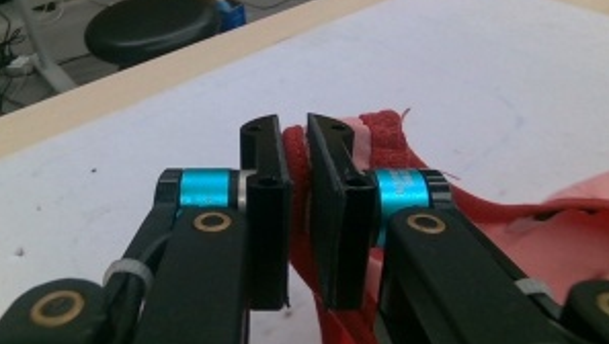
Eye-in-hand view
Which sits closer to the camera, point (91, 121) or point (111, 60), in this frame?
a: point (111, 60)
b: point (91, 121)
b: point (91, 121)
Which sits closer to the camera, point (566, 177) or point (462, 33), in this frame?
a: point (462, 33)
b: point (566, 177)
b: point (566, 177)
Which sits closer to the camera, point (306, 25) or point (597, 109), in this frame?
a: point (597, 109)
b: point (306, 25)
a: point (597, 109)
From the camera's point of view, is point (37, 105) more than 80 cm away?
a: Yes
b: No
b: No
